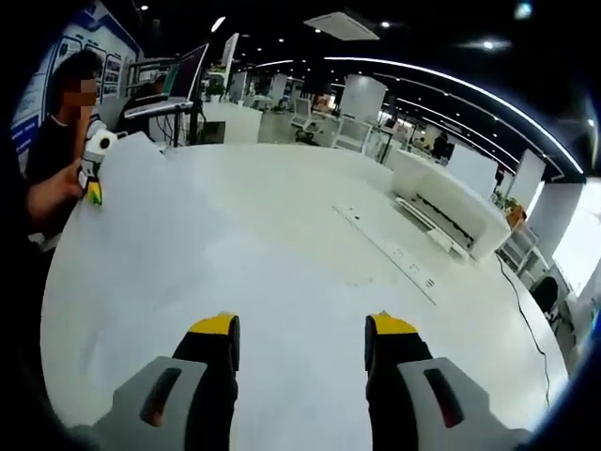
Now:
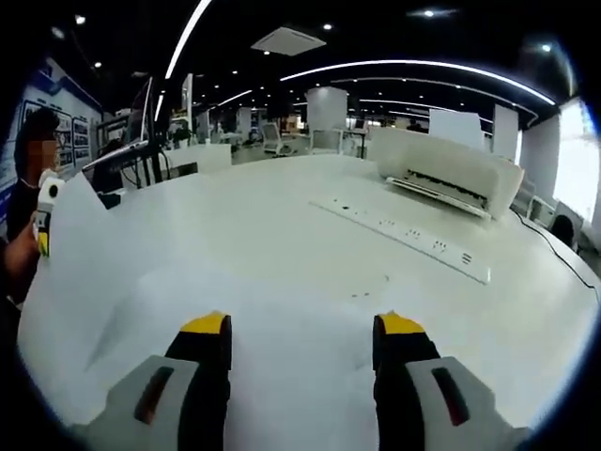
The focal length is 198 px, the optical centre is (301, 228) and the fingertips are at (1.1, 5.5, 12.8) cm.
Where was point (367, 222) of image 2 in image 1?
[368, 233]
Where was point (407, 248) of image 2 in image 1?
[390, 262]
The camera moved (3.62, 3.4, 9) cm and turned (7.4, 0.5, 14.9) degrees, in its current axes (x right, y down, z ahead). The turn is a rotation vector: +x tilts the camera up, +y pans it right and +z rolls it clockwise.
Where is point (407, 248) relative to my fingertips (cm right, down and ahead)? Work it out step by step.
In image 1: (390, 262)
Lens distortion: noticeable, but triangulation still works here
Without the rotation = (390, 262) rotated by (-7.4, -0.5, -14.9) degrees = (399, 264)
Shift in y = 264 − 248 = 16 px
Pixels from centre = 264 − 228 = 36 px
Depth = (focal length × move down − pixels from centre × move ahead) / shift = (198 × 3.4 − 36 × 9) / 16 = (673.2 − 324) / 16 = 349.2 / 16 = 21.8 cm
Right of the camera ≈ 13.0 cm
Down from the camera ≈ 2.5 cm
Offset = (right, down, depth) − fingertips = (13.0, 2.5, 21.8) − (1.1, 5.5, 12.8) = (11.9, -3.0, 9.0) cm
Would closing now pinch that exact spot? no
